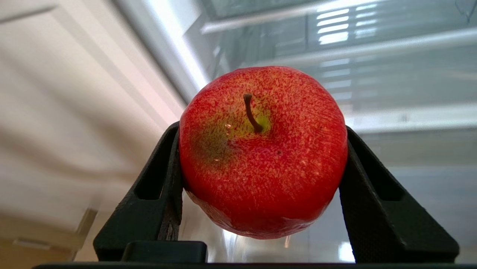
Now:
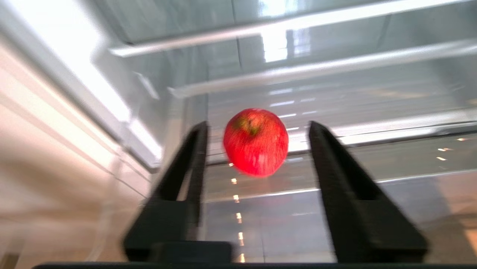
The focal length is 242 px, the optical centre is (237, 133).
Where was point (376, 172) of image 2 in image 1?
[443, 159]
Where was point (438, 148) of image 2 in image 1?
out of view
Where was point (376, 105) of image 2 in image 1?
[453, 87]
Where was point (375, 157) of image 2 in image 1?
[446, 143]
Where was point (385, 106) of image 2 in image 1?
[465, 88]
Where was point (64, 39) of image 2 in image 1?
[165, 15]
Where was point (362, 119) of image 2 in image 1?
[435, 101]
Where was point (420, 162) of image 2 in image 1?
out of view
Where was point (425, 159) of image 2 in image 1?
out of view
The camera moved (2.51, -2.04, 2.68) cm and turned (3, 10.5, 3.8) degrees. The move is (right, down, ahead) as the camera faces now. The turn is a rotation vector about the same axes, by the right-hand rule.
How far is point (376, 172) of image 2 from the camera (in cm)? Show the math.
Same point in image 1: (443, 159)
Lens distortion: too large to triangulate
Depth ≈ 35.8 cm
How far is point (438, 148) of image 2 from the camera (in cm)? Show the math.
Same point in image 1: out of view, so can't triangulate
Depth ≈ 36.4 cm
